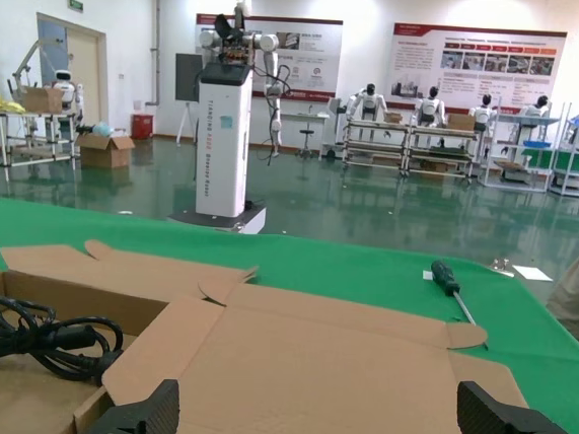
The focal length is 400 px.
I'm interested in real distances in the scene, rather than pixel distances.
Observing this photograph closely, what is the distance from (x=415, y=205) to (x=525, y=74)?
131.25 inches

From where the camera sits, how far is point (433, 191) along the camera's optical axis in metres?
5.298

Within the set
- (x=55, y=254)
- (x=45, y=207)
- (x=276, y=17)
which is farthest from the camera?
(x=276, y=17)

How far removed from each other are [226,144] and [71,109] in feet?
12.304

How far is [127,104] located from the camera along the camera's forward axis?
6.892 m

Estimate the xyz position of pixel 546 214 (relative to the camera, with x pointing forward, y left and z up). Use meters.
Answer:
(4.633, -3.011, 0.030)

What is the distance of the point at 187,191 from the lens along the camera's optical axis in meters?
4.455

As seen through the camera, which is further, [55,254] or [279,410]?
[55,254]

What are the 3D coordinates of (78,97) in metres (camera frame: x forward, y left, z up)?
(5.351, 2.851, 1.611)

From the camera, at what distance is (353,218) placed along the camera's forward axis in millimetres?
3878

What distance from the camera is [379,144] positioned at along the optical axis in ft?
20.312

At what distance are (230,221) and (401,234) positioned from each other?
67.08 inches

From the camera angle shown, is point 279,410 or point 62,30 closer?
point 279,410

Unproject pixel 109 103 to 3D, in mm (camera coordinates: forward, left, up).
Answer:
(6568, 2989, 1872)

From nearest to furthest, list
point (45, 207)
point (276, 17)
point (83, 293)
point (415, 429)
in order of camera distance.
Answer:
1. point (415, 429)
2. point (83, 293)
3. point (45, 207)
4. point (276, 17)

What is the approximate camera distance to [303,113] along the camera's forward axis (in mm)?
6792

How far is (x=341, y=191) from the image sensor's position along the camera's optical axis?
4892 millimetres

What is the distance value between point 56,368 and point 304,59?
22.287ft

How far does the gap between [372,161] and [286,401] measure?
20.480 feet

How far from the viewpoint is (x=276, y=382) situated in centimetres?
32.5

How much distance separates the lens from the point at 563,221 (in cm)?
441.0

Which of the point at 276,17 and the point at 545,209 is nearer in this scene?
the point at 545,209

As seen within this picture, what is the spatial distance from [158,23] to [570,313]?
24.276 ft
